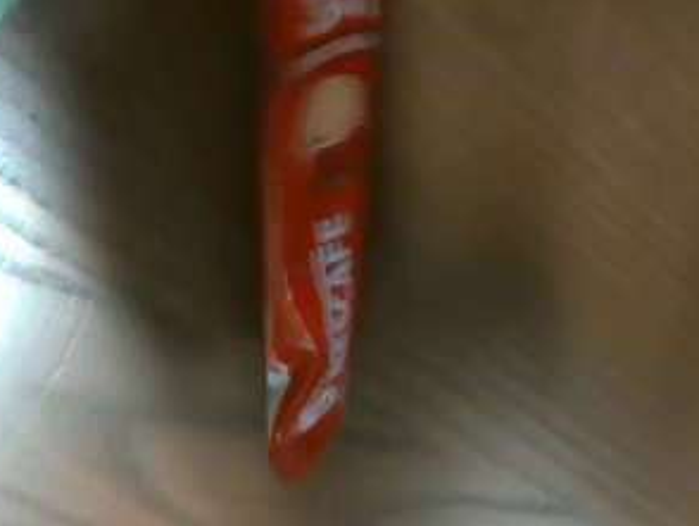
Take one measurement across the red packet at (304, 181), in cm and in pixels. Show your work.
Physical size ≈ 2.3 cm
Opposite edges: (262, 181), (367, 182)
Size in the image = √((367 - 262)² + (182 - 181)²) = 105 px
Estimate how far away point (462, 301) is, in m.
0.220
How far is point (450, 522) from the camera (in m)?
0.283
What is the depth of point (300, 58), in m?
0.154
